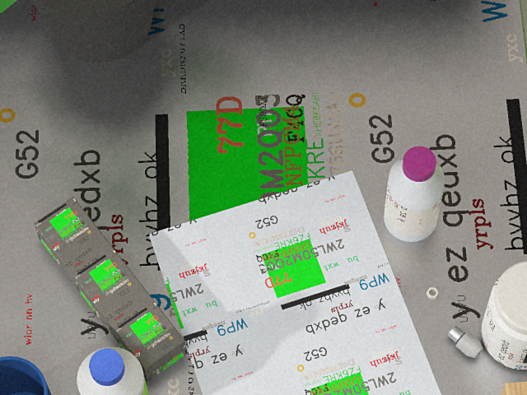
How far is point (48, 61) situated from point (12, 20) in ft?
0.204

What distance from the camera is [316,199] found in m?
1.669

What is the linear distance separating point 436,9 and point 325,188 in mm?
233

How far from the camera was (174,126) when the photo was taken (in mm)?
1704

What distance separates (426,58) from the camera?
5.685 feet

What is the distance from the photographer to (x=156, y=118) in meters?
1.708

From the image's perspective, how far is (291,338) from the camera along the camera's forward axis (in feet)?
5.283

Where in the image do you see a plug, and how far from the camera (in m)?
(465, 341), 1.588 m

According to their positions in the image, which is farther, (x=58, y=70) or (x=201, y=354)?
(x=58, y=70)

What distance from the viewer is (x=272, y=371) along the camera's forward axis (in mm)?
1597

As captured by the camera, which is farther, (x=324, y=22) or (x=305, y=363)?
(x=324, y=22)

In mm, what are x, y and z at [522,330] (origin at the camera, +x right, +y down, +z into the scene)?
(229, 117, 1506)

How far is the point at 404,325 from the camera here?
63.55 inches

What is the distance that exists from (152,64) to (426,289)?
0.364 metres

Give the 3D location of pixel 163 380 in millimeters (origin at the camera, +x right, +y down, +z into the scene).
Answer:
(-94, 171, 1595)

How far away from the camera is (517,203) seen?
1.665 meters

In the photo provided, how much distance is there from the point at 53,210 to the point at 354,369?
32.3 cm

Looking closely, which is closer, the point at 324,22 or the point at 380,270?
the point at 380,270
